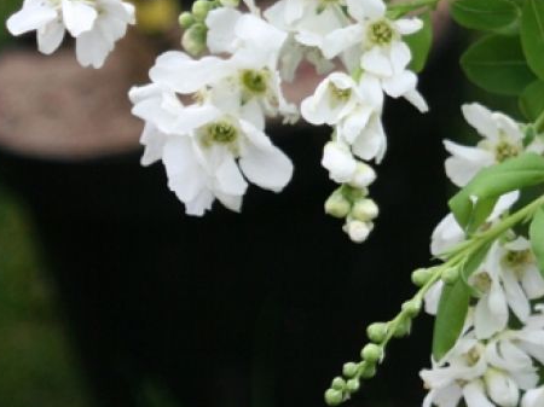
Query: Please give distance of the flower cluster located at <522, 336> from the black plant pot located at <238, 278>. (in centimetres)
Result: 63 centimetres
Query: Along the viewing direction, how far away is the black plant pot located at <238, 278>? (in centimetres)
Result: 121 centimetres
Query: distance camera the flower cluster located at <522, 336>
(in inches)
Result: 24 inches
